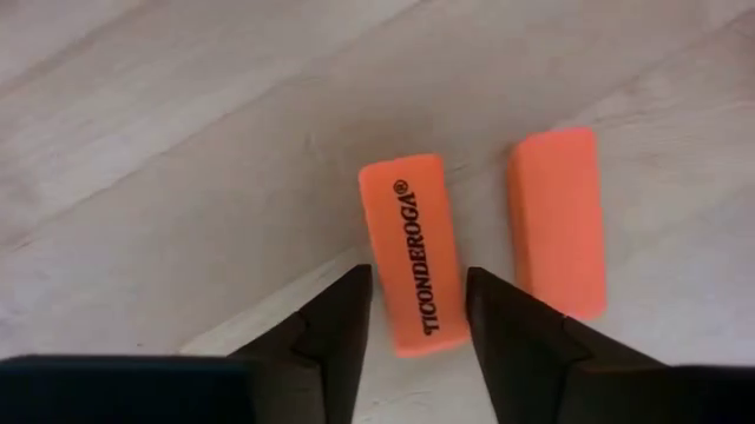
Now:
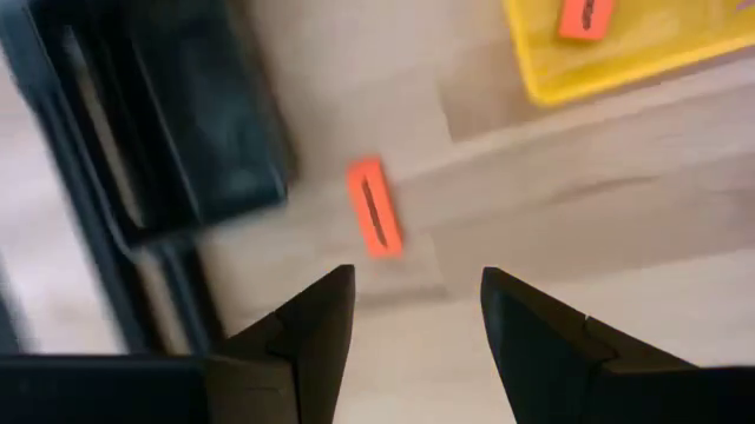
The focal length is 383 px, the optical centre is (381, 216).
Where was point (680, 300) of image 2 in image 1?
out of view
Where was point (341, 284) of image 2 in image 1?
on the gripper
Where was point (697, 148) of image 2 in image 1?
out of view
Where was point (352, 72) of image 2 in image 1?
out of view
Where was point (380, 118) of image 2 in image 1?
out of view
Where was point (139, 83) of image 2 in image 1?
out of view
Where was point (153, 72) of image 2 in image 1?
out of view
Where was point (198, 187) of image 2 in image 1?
out of view
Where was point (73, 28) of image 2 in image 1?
out of view
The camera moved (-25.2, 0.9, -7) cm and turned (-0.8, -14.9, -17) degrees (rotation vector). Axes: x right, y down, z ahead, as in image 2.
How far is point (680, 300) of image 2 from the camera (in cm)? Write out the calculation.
In image 1: out of view, so can't triangulate
Depth ≈ 20.9 cm
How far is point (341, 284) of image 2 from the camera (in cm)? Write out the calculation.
In image 1: it moves with the camera, so can't triangulate
Depth ≈ 9.0 cm
